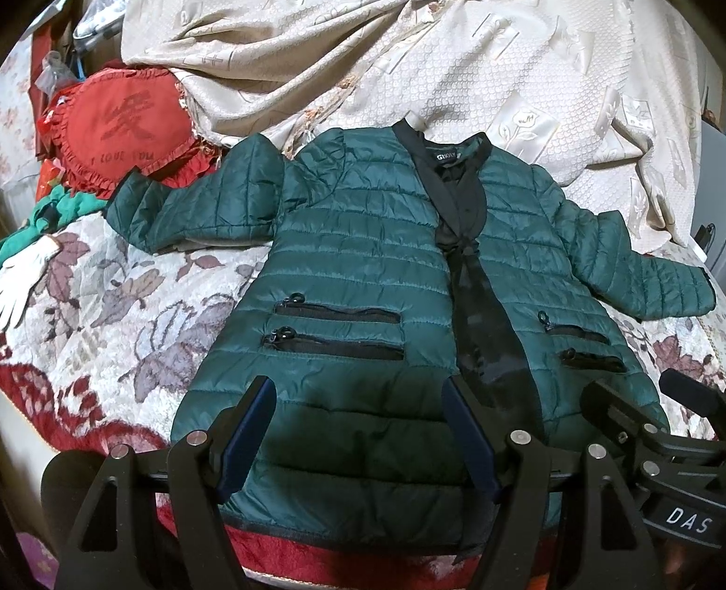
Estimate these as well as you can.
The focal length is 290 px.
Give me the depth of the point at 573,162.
39.9 centimetres.
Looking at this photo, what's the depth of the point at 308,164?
42.3 centimetres.
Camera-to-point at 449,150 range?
42.1 centimetres.
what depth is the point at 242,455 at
7.2 centimetres.
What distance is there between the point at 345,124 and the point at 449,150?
18.5 centimetres.
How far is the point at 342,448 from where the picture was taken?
15.7 centimetres.
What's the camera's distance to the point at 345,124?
44.4 centimetres.
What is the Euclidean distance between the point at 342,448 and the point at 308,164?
41.0 centimetres.
